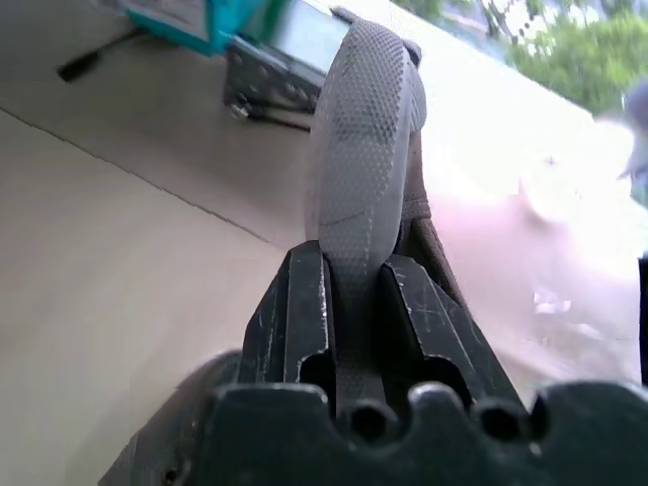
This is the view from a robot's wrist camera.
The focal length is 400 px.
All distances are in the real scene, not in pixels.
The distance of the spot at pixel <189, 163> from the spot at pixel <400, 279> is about 275 millimeters.
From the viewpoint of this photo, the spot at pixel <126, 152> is 302 millimeters away.
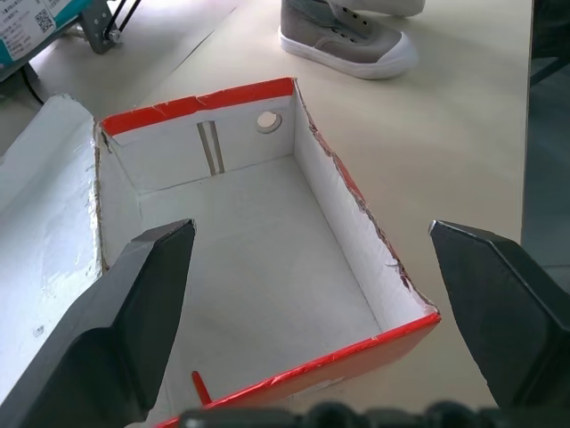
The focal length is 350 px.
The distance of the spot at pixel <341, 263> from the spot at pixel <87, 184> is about 169 millimeters.
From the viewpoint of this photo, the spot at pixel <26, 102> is 353 millimeters away.
